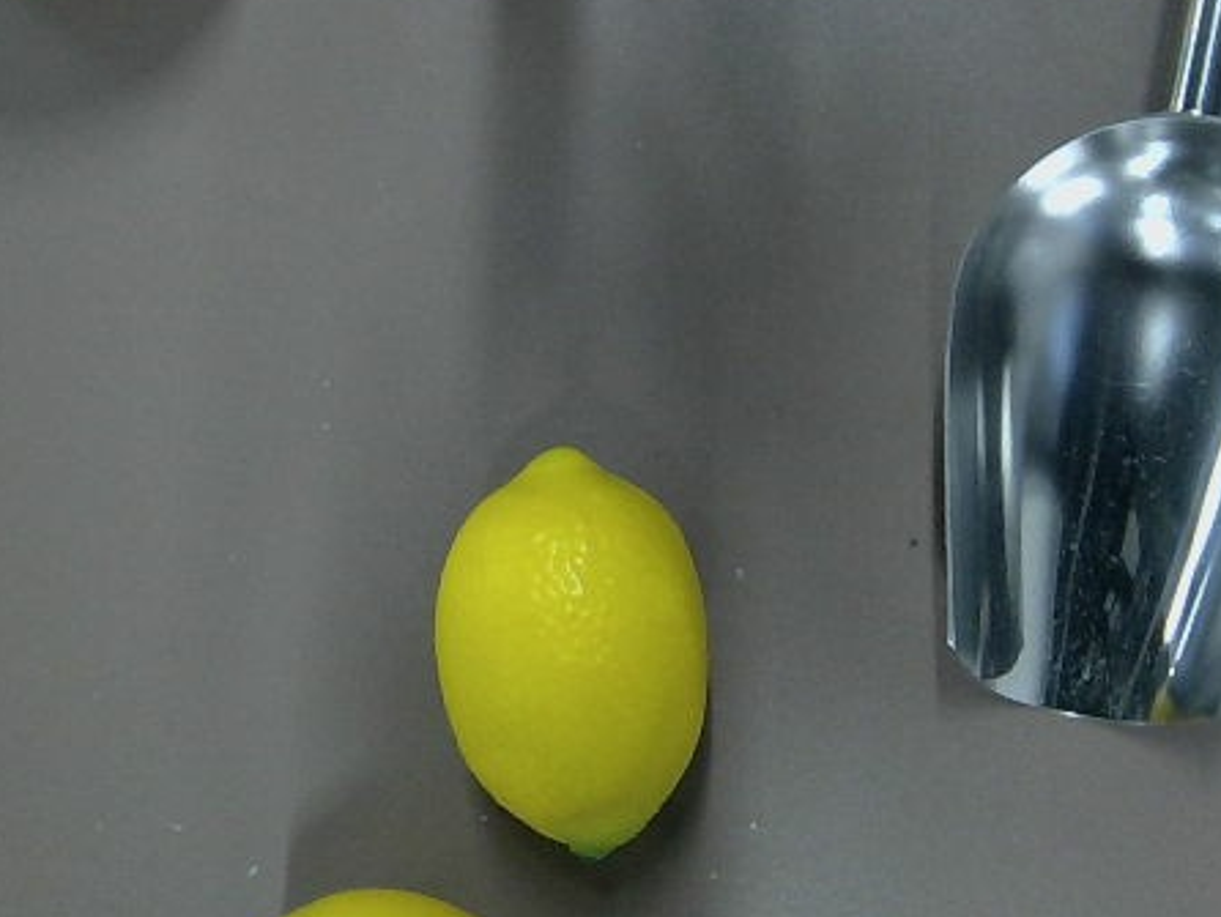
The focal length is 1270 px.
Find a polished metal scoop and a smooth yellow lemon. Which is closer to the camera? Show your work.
Polished metal scoop: pixel (1159, 422), depth ~ 30.3 cm
Smooth yellow lemon: pixel (573, 652), depth ~ 27.5 cm
Compare the depths: 27.5 < 30.3
Closer to the camera: smooth yellow lemon
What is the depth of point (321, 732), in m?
0.344
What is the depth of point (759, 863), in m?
0.325
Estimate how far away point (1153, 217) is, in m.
0.301
